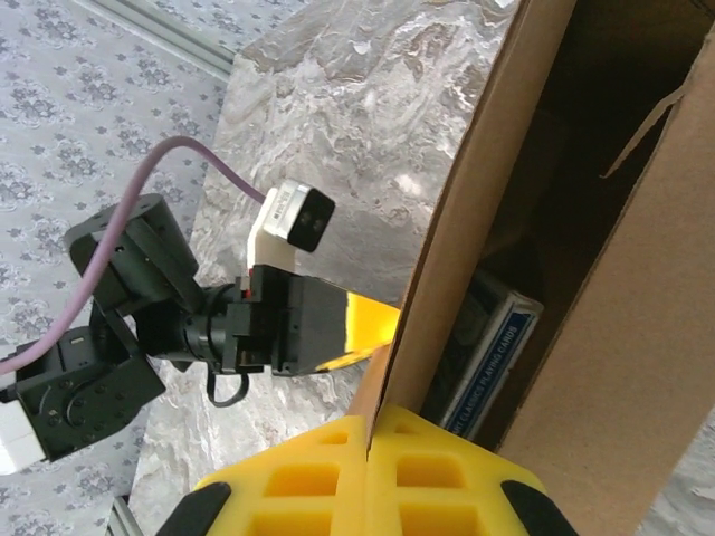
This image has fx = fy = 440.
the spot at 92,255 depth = 0.264 m.
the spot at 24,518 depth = 0.601 m.
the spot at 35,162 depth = 0.586 m.
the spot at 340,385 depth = 0.351 m.
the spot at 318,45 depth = 0.495 m.
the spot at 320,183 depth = 0.434 m.
